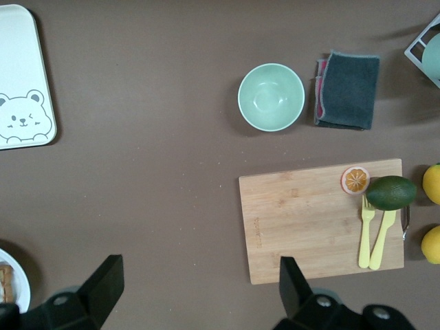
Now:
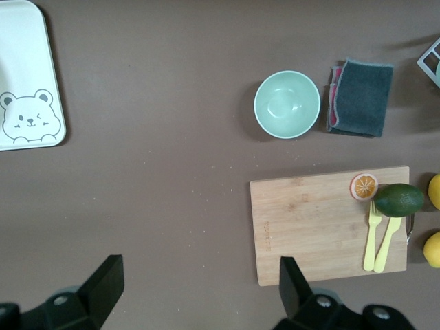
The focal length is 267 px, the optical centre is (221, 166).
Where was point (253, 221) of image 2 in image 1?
[243, 217]
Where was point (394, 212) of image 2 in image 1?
[385, 204]
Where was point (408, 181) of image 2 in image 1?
[400, 174]
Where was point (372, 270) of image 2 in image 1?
[368, 267]
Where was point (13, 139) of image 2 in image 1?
[6, 139]
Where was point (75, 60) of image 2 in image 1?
[65, 60]
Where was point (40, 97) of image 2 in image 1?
[32, 97]
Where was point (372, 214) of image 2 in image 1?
[364, 209]
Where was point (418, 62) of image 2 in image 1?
[405, 52]
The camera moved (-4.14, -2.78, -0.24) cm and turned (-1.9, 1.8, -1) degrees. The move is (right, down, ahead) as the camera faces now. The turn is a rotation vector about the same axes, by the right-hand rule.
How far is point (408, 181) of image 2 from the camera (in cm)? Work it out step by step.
Match in image 1: (400, 174)
Lens distortion: small
With the camera's turn undone = (400, 174) rotated by (1.9, -1.8, 1) degrees = (388, 168)
Disparity in x = 388 - 408 = -20 px
Pixels from centre = 388 - 221 = 167 px
Depth = (focal length · move right - pixels from centre · move ahead) / disparity = (267 · (-4.14) - 167 · (-0.24)) / (-20) = (-1105.38 - (-40.08)) / (-20) = -1065.3 / (-20) = 53.3 cm
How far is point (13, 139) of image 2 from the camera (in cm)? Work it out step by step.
Match in image 1: (6, 139)
Lens distortion: small
With the camera's turn undone = (6, 139) rotated by (1.9, -1.8, 1) degrees = (-9, 125)
Disparity in x = -9 - 13 = -22 px
Pixels from centre = -9 - 221 = -230 px
Depth = (focal length · move right - pixels from centre · move ahead) / disparity = (267 · (-4.14) - (-230) · (-0.24)) / (-22) = (-1105.38 - 55.2) / (-22) = -1160.58 / (-22) = 52.8 cm
